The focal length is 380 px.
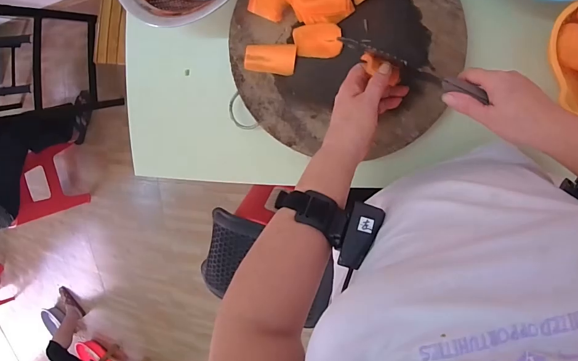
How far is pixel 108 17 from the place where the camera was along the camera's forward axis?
115.0 centimetres

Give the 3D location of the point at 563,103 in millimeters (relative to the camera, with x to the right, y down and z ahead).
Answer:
(347, -90, 380)

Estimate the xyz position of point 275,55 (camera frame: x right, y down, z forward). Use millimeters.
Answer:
(-24, -177, 521)

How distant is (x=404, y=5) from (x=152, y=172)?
1.876ft

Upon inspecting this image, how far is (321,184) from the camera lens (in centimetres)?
38.8

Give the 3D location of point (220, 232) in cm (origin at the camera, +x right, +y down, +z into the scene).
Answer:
(-18.8, 14.1, 100.5)

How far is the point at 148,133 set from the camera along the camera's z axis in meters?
0.69

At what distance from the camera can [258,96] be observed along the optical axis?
0.55 m

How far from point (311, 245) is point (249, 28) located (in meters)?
0.34

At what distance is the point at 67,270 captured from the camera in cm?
185.9

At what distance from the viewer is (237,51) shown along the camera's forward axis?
53.9cm

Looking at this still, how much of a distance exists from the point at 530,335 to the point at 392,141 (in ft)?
1.25

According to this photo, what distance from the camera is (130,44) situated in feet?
2.08

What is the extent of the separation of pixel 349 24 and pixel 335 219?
273 millimetres

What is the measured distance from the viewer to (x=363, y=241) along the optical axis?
0.37 m

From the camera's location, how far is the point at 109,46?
117.7cm
